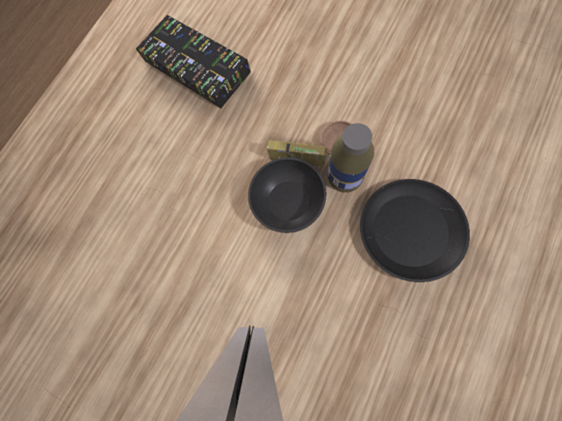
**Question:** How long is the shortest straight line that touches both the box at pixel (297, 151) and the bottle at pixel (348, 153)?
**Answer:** about 0.9 cm

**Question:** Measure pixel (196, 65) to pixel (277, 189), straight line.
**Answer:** about 22.9 cm

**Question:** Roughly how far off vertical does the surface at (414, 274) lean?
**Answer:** about 52°

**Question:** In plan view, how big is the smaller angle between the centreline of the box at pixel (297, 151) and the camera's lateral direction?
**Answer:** about 10°

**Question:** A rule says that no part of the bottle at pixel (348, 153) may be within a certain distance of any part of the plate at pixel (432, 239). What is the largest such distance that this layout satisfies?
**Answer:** about 2.1 cm

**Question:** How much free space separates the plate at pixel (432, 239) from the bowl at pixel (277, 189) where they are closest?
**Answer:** about 5.0 cm

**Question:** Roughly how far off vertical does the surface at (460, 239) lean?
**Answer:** about 51°

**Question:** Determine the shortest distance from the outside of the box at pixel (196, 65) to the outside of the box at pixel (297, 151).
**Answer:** about 11.0 cm

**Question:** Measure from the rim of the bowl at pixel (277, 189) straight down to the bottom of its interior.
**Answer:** about 3.1 cm

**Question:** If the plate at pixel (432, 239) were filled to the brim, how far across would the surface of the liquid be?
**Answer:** about 12.5 cm

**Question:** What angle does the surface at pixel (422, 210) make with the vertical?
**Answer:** about 90°

